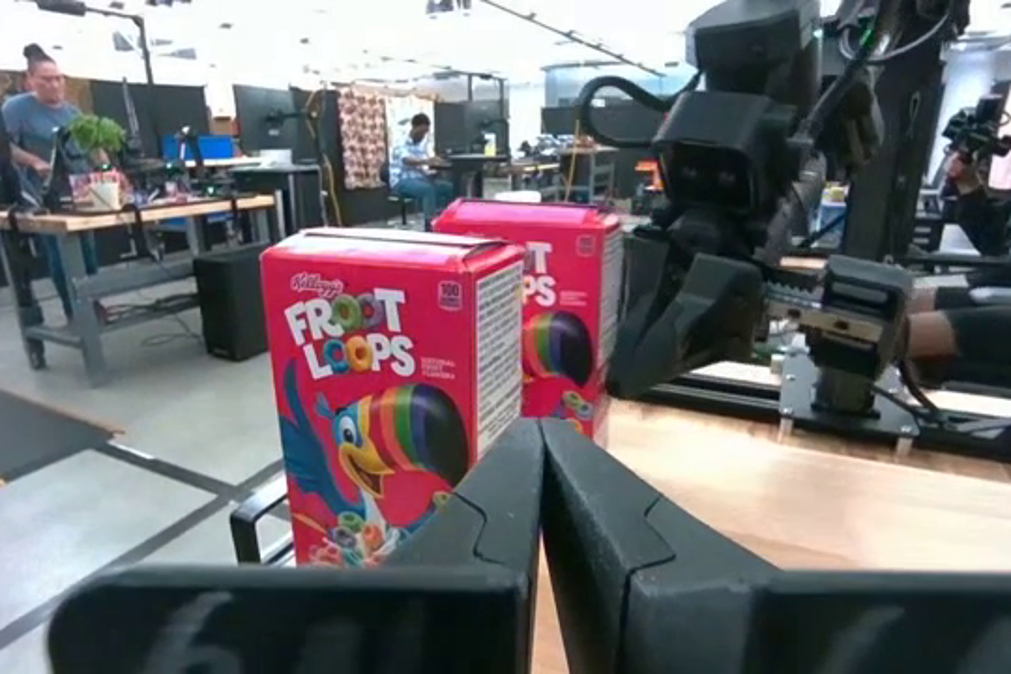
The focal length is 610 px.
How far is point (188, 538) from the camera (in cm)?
177.5
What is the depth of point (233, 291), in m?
3.060
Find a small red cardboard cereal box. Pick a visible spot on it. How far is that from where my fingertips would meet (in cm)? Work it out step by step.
Where the fingertips would meet: pixel (546, 449), depth ~ 11.0 cm
Small red cardboard cereal box: pixel (392, 302), depth ~ 17.8 cm
Ahead = object depth - fingertip depth = 17.8 - 11.0 = 6.8 cm
Right of the fingertips ~ -3.9 cm
Down from the fingertips ~ -3.1 cm
Straight-line distance = sqrt(ahead**2 + right**2 + down**2) = sqrt(6.8**2 + (-3.9)**2 + (-3.1)**2) = 8.4 cm
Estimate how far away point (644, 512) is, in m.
0.070
